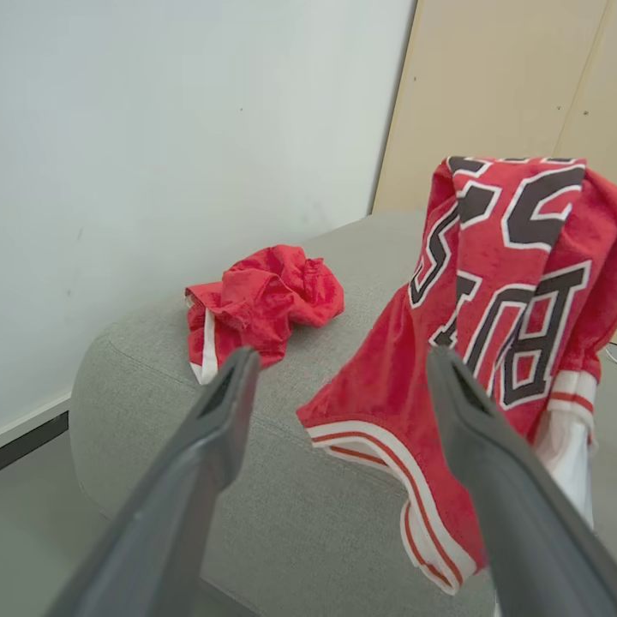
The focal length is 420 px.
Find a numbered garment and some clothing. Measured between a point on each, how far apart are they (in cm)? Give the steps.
Numbered garment: pixel (539, 234), depth ≈ 17.9 cm
Clothing: pixel (280, 290), depth ≈ 41.4 cm
Offset in the image plane ≈ 14.1 cm
Depth offset = 41.4 - 17.9 = 23.5 cm
Distance = √(offset in the image plane² + depth offset²) = √(14.1² + 23.5²) = 27.4 cm
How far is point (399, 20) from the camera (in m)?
1.333
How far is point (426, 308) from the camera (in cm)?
21.4
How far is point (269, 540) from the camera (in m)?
0.377
